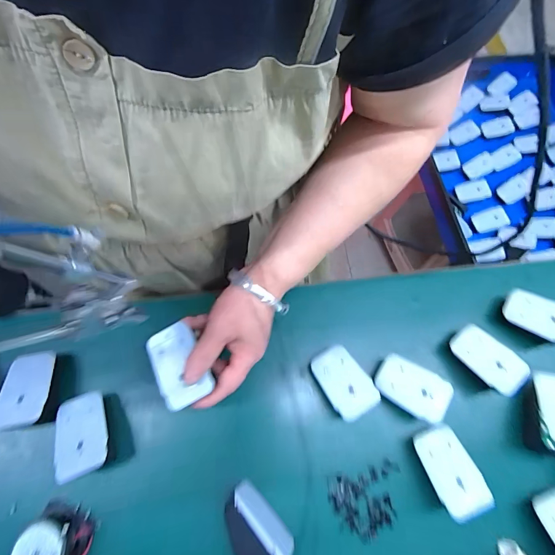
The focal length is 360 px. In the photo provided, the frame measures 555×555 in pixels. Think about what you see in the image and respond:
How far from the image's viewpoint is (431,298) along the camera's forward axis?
43.3 cm

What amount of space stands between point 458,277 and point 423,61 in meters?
0.322

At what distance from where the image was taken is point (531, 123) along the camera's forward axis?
33.04 inches

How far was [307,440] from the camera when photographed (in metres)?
0.398

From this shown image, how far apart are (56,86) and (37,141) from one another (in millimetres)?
34

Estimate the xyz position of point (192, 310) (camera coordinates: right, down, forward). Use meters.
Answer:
(-0.110, 0.041, 0.477)

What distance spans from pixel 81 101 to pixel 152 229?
8.7 centimetres

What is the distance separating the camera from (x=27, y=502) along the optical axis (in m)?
0.367

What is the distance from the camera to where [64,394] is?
0.389 m

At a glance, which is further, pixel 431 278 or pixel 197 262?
pixel 431 278

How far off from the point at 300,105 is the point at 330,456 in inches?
13.56

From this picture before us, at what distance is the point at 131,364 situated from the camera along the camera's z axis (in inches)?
17.13

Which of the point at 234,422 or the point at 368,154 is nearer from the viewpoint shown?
the point at 368,154

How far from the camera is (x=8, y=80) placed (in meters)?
0.171

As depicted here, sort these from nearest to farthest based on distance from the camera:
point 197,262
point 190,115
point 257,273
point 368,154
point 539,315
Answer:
point 190,115
point 368,154
point 257,273
point 197,262
point 539,315

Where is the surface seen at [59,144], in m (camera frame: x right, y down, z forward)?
(-0.119, -0.073, 0.196)

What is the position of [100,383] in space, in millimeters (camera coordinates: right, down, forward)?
(-194, 115, 414)

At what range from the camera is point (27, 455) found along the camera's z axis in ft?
1.256

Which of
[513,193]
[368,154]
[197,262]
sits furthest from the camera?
[513,193]

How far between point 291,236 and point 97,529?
32.6cm

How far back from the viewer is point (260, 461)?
400 mm

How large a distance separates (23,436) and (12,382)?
59mm

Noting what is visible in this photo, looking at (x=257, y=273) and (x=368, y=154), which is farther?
(x=257, y=273)
